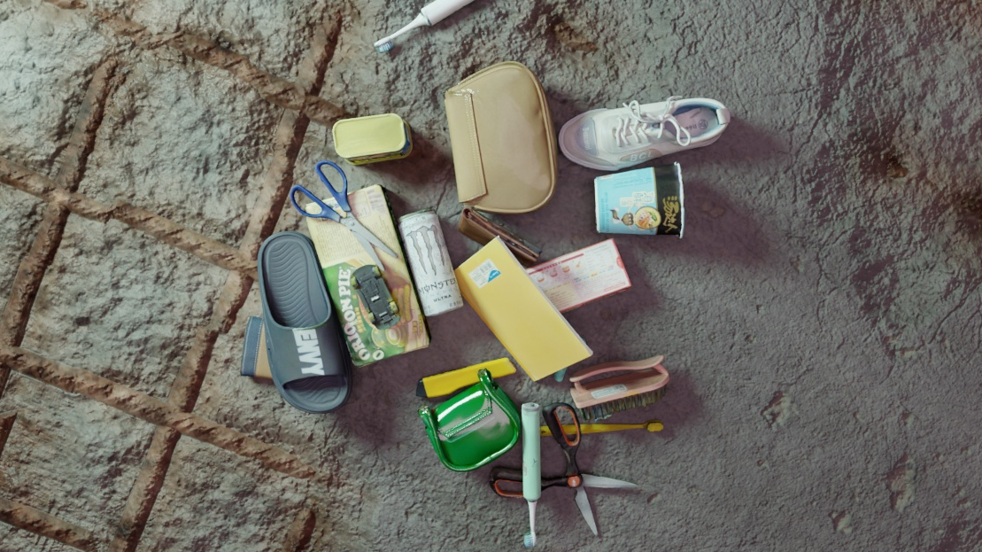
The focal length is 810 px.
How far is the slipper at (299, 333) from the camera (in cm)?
112.5
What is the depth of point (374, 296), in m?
1.091
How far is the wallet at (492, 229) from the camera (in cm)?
114.0
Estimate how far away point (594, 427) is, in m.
1.214
